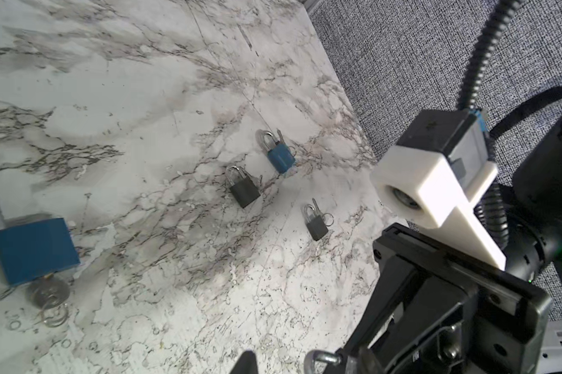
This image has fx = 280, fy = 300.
to line up with the gripper, the small padlock at (280, 155) should go in the frame to the right.
The gripper backs away from the dark grey padlock at (314, 217) by moving to the left.
The vertical direction in the picture that takes the small padlock at (280, 155) to the dark grey padlock at (314, 217) is down.
